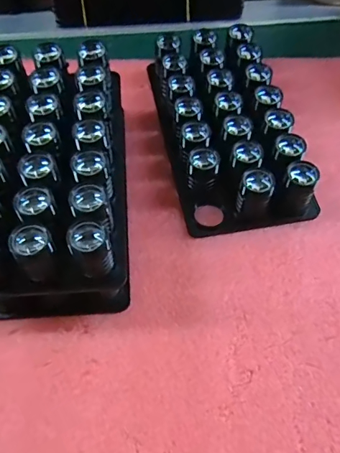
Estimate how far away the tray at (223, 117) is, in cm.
34.8
